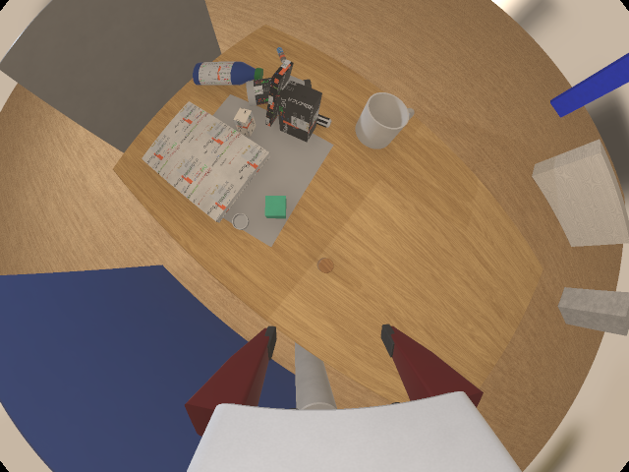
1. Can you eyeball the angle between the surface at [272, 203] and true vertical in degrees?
90
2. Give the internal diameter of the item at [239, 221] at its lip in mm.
28
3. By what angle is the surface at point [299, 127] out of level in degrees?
90
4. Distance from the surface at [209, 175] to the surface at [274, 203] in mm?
142
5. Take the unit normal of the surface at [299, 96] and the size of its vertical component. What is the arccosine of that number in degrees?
0
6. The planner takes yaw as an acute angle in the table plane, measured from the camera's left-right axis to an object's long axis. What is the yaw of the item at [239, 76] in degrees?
8
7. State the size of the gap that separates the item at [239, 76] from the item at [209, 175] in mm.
50
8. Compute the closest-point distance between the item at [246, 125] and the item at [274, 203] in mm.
140
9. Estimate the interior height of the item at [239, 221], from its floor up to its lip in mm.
10
